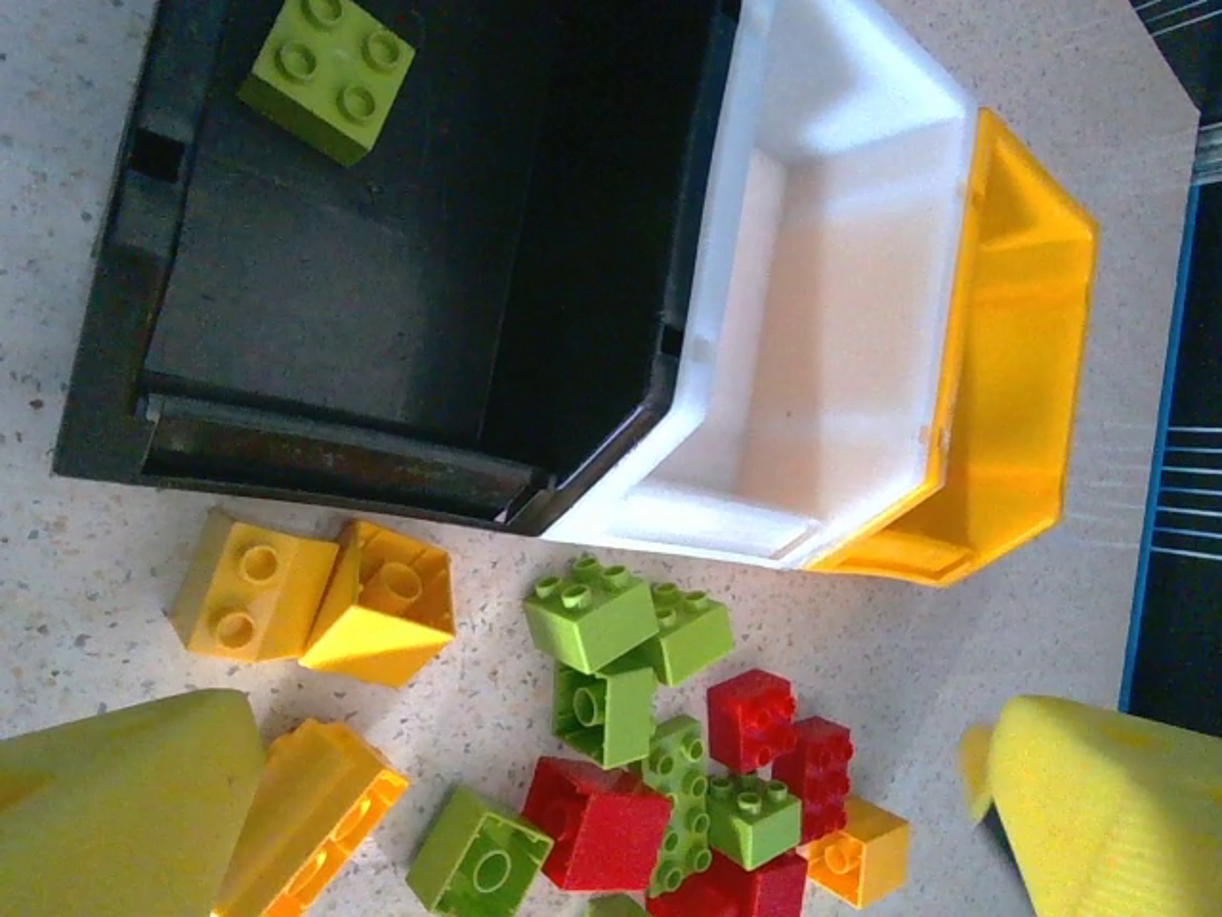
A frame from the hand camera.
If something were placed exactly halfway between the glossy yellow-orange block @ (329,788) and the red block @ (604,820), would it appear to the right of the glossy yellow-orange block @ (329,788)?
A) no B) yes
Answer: B)
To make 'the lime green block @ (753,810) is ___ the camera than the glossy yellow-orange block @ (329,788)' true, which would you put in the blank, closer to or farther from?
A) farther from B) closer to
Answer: A)
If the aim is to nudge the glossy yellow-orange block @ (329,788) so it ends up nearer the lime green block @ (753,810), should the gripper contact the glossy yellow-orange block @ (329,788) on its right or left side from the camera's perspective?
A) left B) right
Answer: A)
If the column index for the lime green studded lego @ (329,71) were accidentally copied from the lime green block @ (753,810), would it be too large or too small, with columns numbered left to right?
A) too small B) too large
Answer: B)
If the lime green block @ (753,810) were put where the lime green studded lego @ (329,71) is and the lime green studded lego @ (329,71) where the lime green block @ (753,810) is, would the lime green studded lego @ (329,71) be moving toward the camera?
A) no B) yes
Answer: A)
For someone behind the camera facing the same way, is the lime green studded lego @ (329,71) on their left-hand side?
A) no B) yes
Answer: B)
